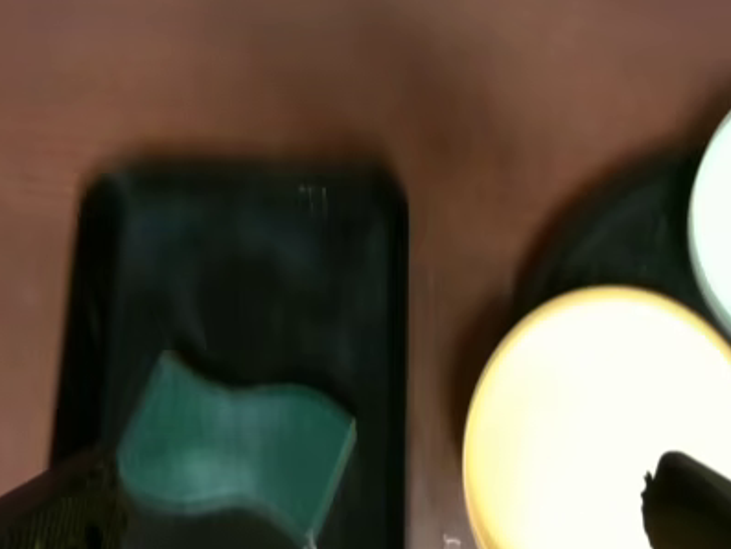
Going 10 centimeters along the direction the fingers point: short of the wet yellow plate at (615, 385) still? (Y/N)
Y

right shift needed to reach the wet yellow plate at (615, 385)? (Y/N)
Y

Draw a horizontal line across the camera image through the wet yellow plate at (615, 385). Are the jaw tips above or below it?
below

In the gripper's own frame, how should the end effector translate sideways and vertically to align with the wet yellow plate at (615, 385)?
right: 13.7 centimeters, down: 14.5 centimeters

